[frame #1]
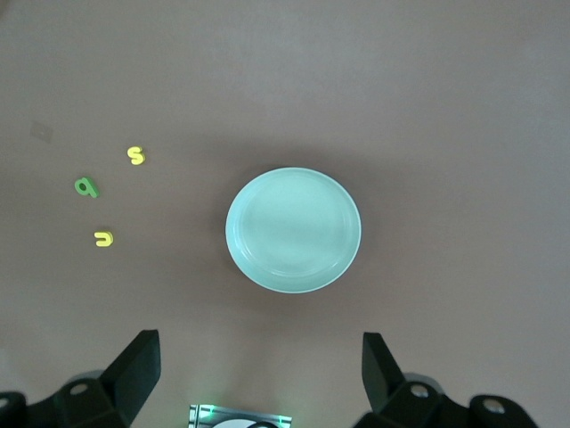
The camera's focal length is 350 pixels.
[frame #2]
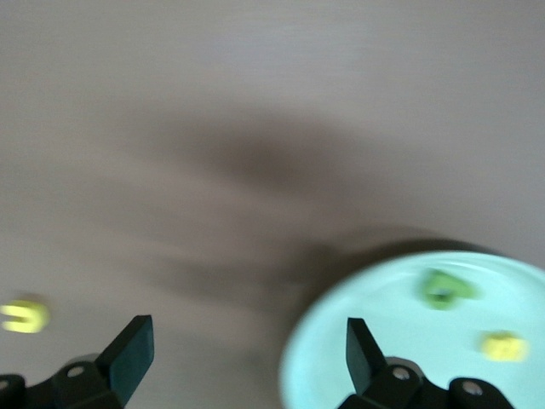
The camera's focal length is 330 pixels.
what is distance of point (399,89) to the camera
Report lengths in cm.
18.2cm
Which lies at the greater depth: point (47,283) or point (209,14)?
point (47,283)
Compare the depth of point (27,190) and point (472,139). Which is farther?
point (27,190)
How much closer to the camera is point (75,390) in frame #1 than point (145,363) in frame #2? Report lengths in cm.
3.8cm
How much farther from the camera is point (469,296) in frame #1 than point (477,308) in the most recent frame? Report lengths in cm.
34.8cm
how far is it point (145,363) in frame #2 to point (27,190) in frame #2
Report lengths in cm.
15.5cm
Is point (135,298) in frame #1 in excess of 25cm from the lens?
yep
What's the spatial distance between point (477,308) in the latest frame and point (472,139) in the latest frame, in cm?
11.2cm
